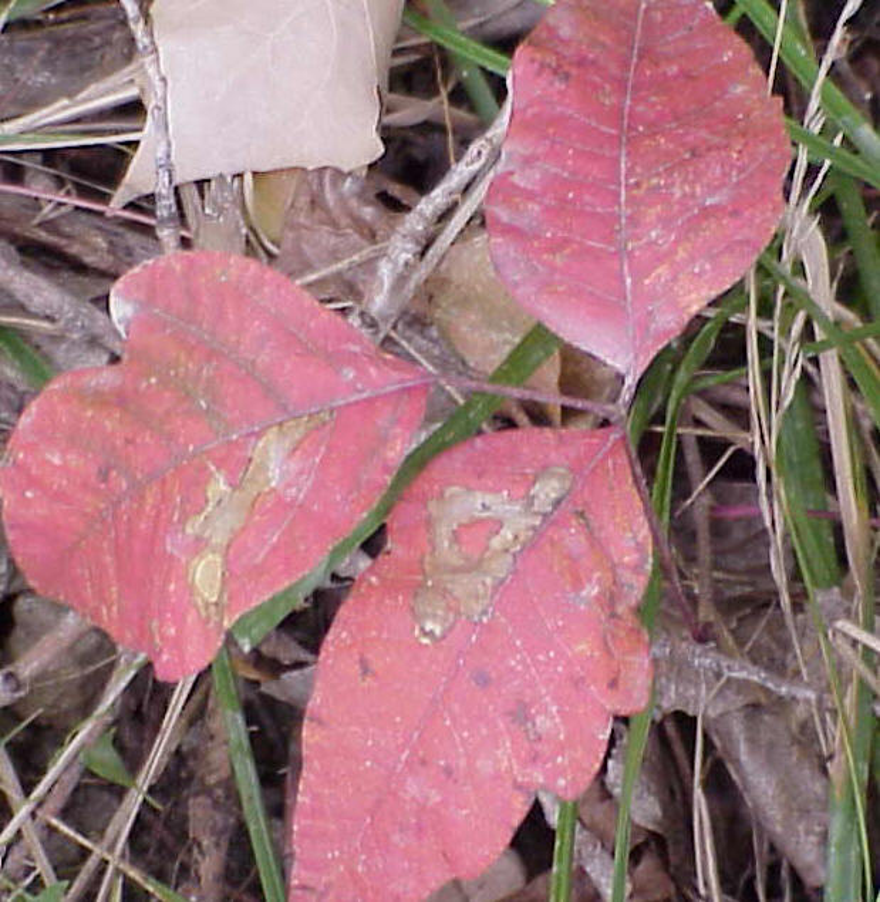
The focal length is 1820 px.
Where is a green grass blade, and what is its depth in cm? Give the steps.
Location: (654, 586)
Edges: (612, 898), (731, 296)
Apparent size = √((731 - 612)² + (898 - 296)²) = 614 px
Actual size ≈ 7.4 cm
Distance from the camera = focal length × actual size / apparent size = 1820 × 7.4 / 614 = 21.9 cm
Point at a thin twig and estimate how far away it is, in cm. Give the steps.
Location: (424, 224)
Edges: (370, 315), (506, 104)
Apparent size = √((506 - 370)² + (315 - 104)²) = 251 px
Actual size ≈ 3.0 cm
Distance from the camera = focal length × actual size / apparent size = 1820 × 3.0 / 251 = 21.8 cm
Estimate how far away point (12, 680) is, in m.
0.227
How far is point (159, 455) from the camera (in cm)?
18.0
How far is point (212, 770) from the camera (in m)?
0.237
